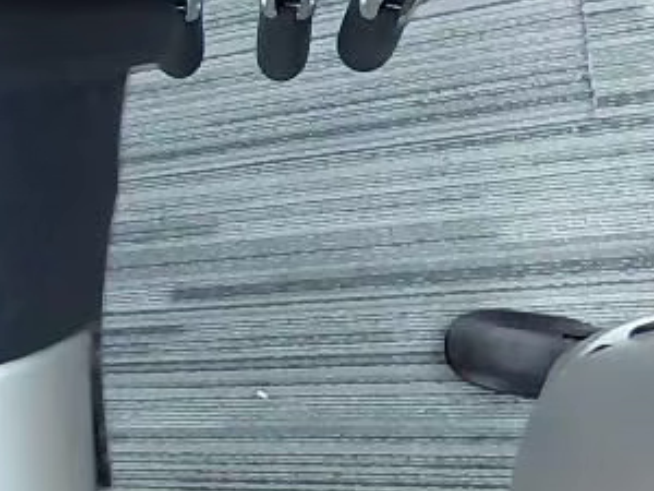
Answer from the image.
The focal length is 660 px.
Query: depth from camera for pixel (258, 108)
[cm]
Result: 68cm.
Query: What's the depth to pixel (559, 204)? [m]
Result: 0.62m.
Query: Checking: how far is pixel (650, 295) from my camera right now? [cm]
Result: 61cm.
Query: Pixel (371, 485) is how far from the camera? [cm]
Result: 62cm.
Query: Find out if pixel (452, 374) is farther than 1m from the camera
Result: No.
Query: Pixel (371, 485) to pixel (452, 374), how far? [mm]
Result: 122mm.
